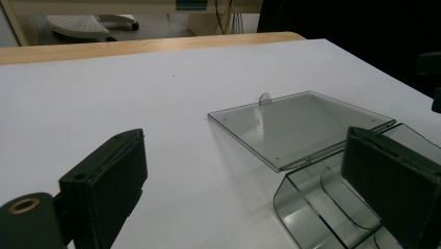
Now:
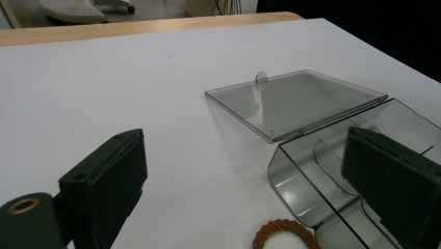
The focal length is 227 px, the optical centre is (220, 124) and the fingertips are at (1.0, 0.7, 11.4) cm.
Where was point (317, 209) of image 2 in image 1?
[326, 244]
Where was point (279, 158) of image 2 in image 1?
[285, 187]
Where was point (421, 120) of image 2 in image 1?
[432, 147]
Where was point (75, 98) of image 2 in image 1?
[75, 118]
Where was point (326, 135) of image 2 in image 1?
[334, 162]
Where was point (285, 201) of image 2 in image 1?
[292, 235]
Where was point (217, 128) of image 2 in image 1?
[220, 152]
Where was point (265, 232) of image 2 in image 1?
out of view
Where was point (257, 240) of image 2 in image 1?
out of view
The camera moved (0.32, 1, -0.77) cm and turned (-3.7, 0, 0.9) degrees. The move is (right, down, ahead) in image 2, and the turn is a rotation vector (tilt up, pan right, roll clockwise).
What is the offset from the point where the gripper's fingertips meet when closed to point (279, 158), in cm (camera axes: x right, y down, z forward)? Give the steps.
In image 1: (285, 187)
Lens distortion: small, but the point shifts too little to triangulate reliably
Estimated depth ≈ 18.3 cm
Right of the camera = (x - centre x) * depth / focal length = (279 - 220) * 18.3 / 227 = 4.8 cm
Down from the camera = (y - centre y) * depth / focal length = (158 - 124) * 18.3 / 227 = 2.7 cm
From the fingertips = (right, down, depth) - fingertips = (4.8, 2.7, 18.3) - (1.0, 0.7, 11.4) = (3.8, 2.0, 6.9) cm
Between the fingers? no
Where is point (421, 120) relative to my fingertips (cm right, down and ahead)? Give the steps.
In image 1: (432, 147)
Lens distortion: small
Corrected for the turn = (432, 147) rotated by (3.7, 0, -0.9) degrees = (431, 129)
Parallax in x = 431 - 421 = 10 px
Pixels from centre = 431 - 220 = 211 px
Depth = (focal length * move right - pixels from centre * move ahead) / parallax = (227 * 0.32 - 211 * (-0.77)) / 10 = (72.64 - (-162.47)) / 10 = 235.11 / 10 = 23.5 cm
Right of the camera ≈ 21.1 cm
Down from the camera ≈ -0.4 cm
From the fingertips = (right, down, depth) - fingertips = (21.1, -0.4, 23.5) - (1.0, 0.7, 11.4) = (20.1, -1.1, 12.1) cm
Between the fingers? no
